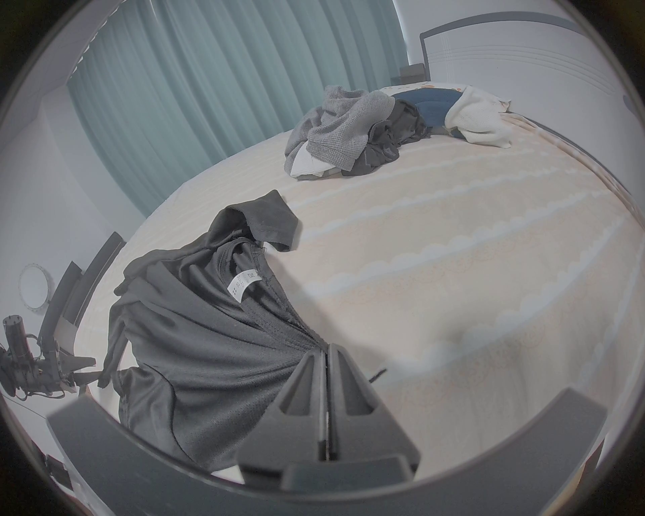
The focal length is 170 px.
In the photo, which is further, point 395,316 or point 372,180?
point 372,180

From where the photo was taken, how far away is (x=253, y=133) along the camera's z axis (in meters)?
1.214

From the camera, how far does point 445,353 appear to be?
0.285ft

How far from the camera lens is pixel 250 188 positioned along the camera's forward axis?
372 millimetres

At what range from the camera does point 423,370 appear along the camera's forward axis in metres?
0.086

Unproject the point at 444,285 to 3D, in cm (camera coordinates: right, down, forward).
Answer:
(9.3, 2.0, 11.5)

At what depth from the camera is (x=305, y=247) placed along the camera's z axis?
184 mm

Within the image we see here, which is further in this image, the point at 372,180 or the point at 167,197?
the point at 167,197

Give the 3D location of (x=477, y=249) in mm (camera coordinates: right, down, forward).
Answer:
(137, -8, 121)

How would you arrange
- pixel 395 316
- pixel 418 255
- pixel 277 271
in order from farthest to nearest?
pixel 277 271 → pixel 418 255 → pixel 395 316

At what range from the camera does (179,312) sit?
0.150 m

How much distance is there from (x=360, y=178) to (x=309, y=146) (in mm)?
100

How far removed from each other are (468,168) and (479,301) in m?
0.226

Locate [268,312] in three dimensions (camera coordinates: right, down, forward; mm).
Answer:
(-39, 40, 121)

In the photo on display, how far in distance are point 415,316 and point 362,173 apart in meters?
0.226

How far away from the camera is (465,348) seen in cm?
8.3

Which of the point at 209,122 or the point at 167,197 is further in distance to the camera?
the point at 167,197

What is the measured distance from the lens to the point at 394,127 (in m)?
0.278

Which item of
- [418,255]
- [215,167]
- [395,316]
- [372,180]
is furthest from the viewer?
[215,167]

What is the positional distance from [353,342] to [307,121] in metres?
0.391

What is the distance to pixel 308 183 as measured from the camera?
0.945 feet

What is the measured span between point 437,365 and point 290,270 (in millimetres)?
144

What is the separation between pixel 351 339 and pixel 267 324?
0.198 ft
